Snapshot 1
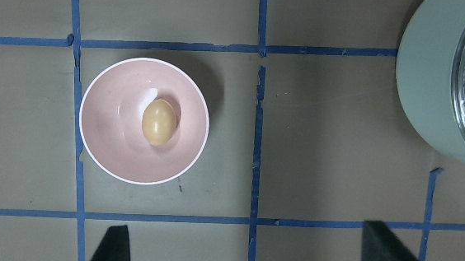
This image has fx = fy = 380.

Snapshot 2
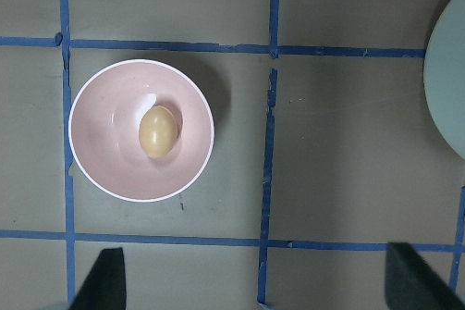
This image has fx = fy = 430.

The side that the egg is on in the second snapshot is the left.
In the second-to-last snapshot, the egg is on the left.
